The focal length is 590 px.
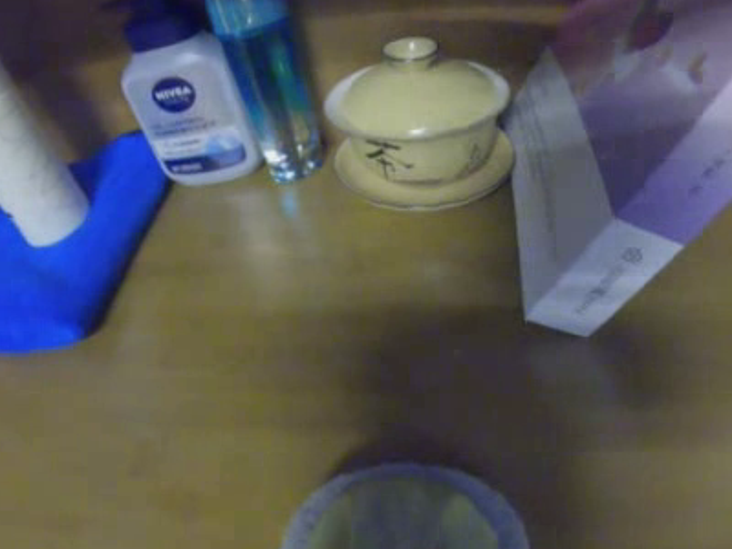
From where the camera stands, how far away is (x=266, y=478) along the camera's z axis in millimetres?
196

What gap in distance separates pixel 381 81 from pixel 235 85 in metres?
0.080

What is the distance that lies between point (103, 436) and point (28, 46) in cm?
26.5

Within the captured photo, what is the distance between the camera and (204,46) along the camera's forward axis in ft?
0.869

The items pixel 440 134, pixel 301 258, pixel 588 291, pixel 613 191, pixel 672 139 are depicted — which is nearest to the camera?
pixel 672 139

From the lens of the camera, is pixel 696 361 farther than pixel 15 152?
No

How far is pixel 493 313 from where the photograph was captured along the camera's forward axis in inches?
9.18

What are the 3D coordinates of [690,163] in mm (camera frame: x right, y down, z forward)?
(88, -38, 143)

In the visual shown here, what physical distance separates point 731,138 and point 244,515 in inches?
8.09

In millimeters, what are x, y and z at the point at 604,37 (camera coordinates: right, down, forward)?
(90, -110, 200)

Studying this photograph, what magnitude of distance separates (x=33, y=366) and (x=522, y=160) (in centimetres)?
26.1

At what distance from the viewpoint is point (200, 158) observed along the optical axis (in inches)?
12.40

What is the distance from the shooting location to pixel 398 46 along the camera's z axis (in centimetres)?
25.2

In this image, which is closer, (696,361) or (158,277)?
(696,361)

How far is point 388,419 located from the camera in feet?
0.675

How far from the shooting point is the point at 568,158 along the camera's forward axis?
21.0 centimetres

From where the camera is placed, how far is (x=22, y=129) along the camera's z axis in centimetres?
26.4
